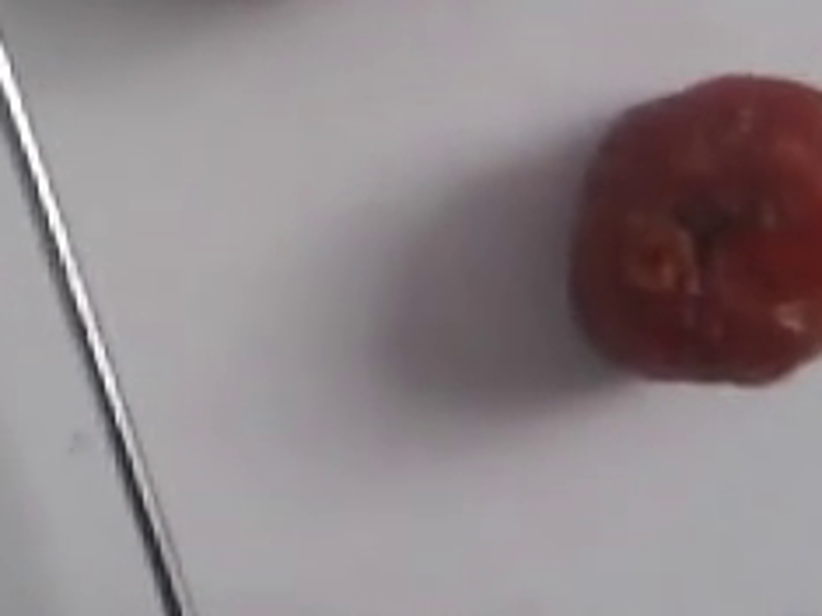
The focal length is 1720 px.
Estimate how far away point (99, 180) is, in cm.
14.5
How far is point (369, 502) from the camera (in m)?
0.149
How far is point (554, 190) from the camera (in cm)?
14.7
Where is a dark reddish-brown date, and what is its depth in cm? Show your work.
Location: (746, 211)
Edges: (733, 383), (749, 79)
Span in pixels = sqrt((749 - 733)**2 + (383 - 79)**2) = 304 px
Actual span ~ 2.3 cm
Depth = focal length * actual span / span in pixels = 1720 * 2.3 / 304 = 13.0 cm
